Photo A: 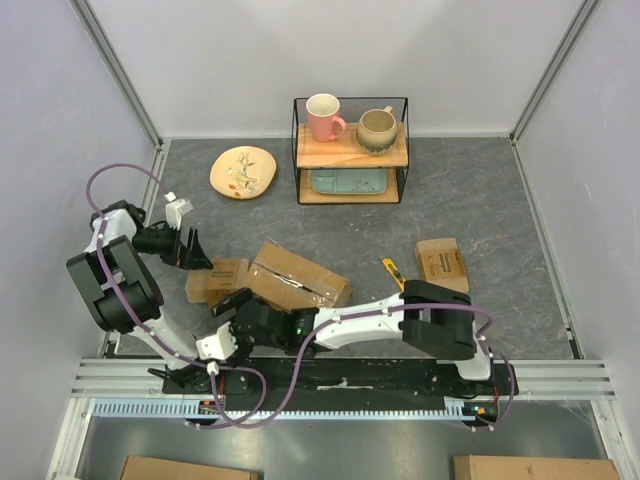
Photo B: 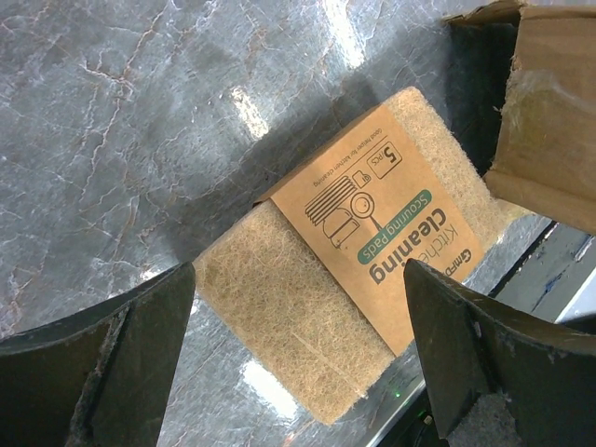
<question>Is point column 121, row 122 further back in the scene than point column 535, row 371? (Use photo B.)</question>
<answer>Yes.</answer>
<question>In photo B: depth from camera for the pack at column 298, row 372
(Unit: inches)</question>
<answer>6.4 inches.</answer>
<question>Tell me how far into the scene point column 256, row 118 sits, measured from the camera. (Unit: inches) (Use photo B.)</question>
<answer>7.8 inches.</answer>
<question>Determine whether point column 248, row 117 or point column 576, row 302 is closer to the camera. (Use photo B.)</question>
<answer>Point column 248, row 117.</answer>
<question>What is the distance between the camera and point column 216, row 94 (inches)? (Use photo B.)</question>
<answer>7.3 inches.</answer>
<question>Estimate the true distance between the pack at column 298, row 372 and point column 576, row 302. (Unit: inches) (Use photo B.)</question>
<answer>17.3 inches.</answer>
